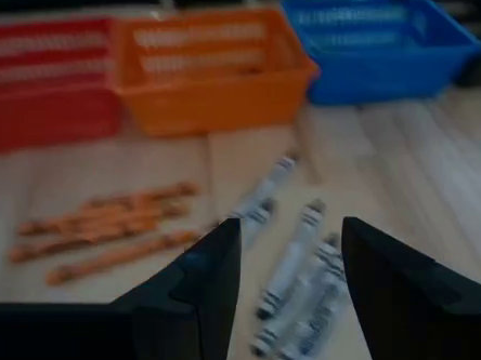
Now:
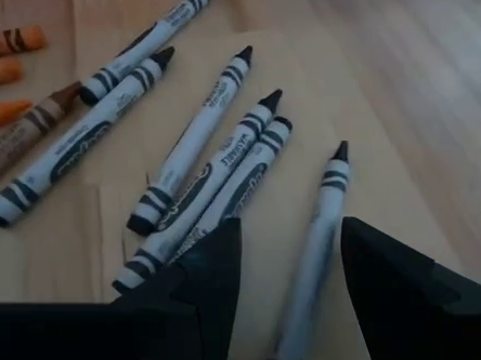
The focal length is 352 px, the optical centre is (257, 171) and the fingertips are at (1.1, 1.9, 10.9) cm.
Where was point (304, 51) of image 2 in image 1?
[355, 203]
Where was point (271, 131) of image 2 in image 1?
[335, 264]
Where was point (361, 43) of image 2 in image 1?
[391, 199]
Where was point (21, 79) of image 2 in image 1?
[187, 214]
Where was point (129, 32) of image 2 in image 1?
[246, 184]
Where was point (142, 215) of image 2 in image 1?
[265, 309]
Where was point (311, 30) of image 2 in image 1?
[359, 187]
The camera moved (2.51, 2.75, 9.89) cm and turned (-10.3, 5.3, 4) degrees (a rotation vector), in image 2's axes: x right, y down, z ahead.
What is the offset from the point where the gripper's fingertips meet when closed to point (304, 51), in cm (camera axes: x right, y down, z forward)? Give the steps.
Match in image 1: (355, 203)
Lens distortion: small
Without the rotation = (355, 203) rotated by (10.3, -5.3, -4) degrees = (321, 134)
Parallax in y = 134 − 51 = 83 px
Pixels from centre = 134 − 171 = -37 px
Depth = (focal length × move down − pixels from centre × move ahead) ÷ parallax = (352 × 2.75 − (-37) × 9.89) ÷ 83 = (968 − (-365.93)) ÷ 83 = 1333.93 ÷ 83 = 16.1 cm
Right of the camera = (x − centre x) × depth ÷ focal length = (304 − 257) × 16.1 ÷ 352 = 2.1 cm
Down from the camera = (y − centre y) × depth ÷ focal length = (51 − 171) × 16.1 ÷ 352 = -5.5 cm
From the fingertips = (right, down, depth) − fingertips = (2.1, -5.5, 16.1) − (1.1, 1.9, 10.9) = (1.0, -7.4, 5.2) cm
Between the fingers? no
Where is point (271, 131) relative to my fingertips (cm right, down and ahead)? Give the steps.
Match in image 1: (335, 264)
Lens distortion: small
Without the rotation = (335, 264) rotated by (10.3, -5.3, -4) degrees = (303, 194)
Parallax in y = 194 − 131 = 63 px
Pixels from centre = 194 − 171 = 23 px
Depth = (focal length × move down − pixels from centre × move ahead) ÷ parallax = (352 × 2.75 − 23 × 9.89) ÷ 63 = (968 − 227.47) ÷ 63 = 740.53 ÷ 63 = 11.8 cm
Right of the camera = (x − centre x) × depth ÷ focal length = (271 − 257) × 11.8 ÷ 352 = 0.5 cm
Down from the camera = (y − centre y) × depth ÷ focal length = (131 − 171) × 11.8 ÷ 352 = -1.3 cm
From the fingertips = (right, down, depth) − fingertips = (0.5, -1.3, 11.8) − (1.1, 1.9, 10.9) = (-0.6, -3.2, 0.9) cm
Between the fingers? no
